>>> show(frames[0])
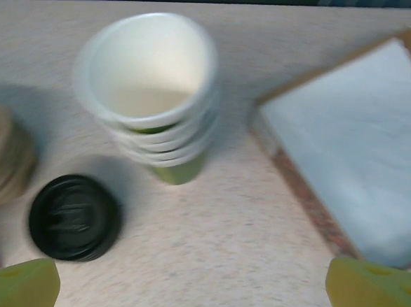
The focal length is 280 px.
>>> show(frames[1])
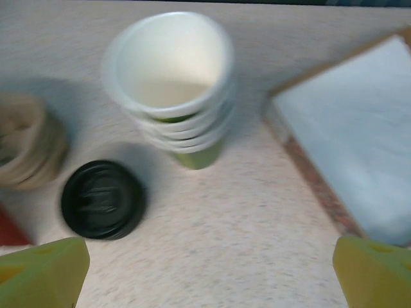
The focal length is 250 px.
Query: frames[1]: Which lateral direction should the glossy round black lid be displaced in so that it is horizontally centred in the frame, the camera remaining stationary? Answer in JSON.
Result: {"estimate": "right"}
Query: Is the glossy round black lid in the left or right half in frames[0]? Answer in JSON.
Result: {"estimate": "left"}
